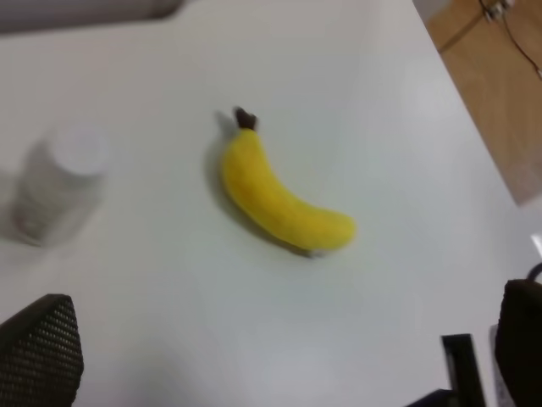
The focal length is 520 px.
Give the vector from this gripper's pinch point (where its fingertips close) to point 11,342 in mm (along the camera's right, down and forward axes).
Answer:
(-51, -3, -26)

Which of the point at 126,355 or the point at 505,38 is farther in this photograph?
the point at 505,38

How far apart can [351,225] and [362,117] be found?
190mm

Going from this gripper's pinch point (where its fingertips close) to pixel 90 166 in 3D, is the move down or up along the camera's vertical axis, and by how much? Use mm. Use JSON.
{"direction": "up", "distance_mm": 52}

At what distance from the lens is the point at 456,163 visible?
0.777m

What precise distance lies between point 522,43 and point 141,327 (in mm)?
3188

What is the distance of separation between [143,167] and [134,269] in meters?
0.101

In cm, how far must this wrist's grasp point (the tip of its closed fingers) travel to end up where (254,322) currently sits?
40.6

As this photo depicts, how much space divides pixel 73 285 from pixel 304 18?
464 mm

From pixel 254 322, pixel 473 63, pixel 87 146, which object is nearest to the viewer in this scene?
pixel 87 146

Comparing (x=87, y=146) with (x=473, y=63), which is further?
(x=473, y=63)

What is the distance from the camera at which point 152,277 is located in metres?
0.475

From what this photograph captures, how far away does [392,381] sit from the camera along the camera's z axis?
1.910ft

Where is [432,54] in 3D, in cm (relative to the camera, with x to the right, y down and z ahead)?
(25.6, -24.2, 83.9)

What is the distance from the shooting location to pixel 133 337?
449mm

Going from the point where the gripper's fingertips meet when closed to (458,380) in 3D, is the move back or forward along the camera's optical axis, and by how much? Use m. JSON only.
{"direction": "forward", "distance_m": 0.207}

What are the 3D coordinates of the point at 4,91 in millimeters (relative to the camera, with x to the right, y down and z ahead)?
(-236, -99, 457)

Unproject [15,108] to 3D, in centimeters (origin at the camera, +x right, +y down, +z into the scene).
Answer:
(-22.6, -8.5, 45.7)

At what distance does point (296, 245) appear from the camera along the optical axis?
556 mm

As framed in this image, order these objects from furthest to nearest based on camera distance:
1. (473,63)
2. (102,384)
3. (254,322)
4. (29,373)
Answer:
1. (473,63)
2. (254,322)
3. (102,384)
4. (29,373)

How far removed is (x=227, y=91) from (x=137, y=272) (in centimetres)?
23.7

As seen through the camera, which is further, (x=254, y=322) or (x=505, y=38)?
(x=505, y=38)

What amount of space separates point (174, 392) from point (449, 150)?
0.536 m

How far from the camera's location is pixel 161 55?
1.829 ft

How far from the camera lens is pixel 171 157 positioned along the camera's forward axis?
1.722 feet

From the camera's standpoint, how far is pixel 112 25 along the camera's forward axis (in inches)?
21.16

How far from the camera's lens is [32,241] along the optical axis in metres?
0.426
